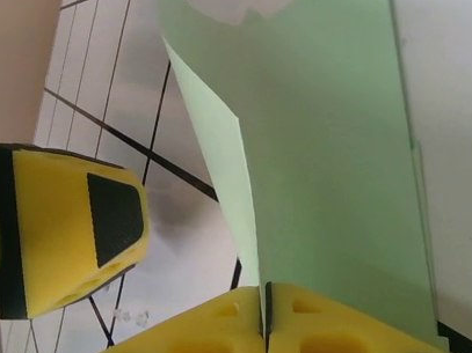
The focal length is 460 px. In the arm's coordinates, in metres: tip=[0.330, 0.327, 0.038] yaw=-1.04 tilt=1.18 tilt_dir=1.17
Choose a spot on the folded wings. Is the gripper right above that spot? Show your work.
Folded wings: pixel (333, 161)
Going straight down, the gripper lands at: (348, 311)
Error right in the image ≈ -0.001 m
Error up in the image ≈ 0.036 m
Image right, in the arm's axes = (cos(yaw), sin(yaw)) = (cos(-1.04), sin(-1.04)) = (0.506, -0.862)
Image up, in the arm's axes = (-sin(yaw), cos(yaw)) = (0.862, 0.506)
Move = error right × image right + error up × image up = -0.001 × (0.506, -0.862) + 0.036 × (0.862, 0.506) = (0.031, 0.019) m
New position = tip + move = (0.330, 0.327) + (0.031, 0.019) = (0.361, 0.346) m
Length of the move = √(0.031² + 0.019²) = 0.036 m
Lined up (within 0.02 m)? 0.036 ≥ 0.02, so no
